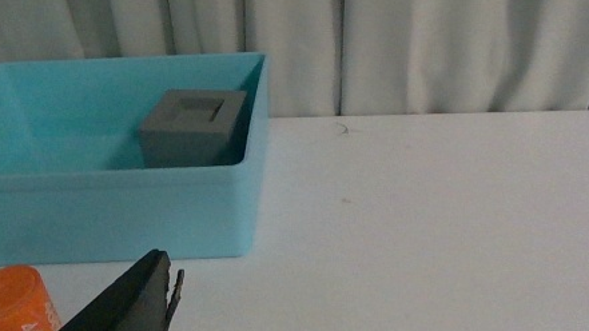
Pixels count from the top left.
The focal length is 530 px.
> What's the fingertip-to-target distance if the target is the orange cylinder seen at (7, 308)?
31.9 centimeters
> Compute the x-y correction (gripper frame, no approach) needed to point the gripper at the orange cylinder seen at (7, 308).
20.5 centimeters left, then 19.0 centimeters down
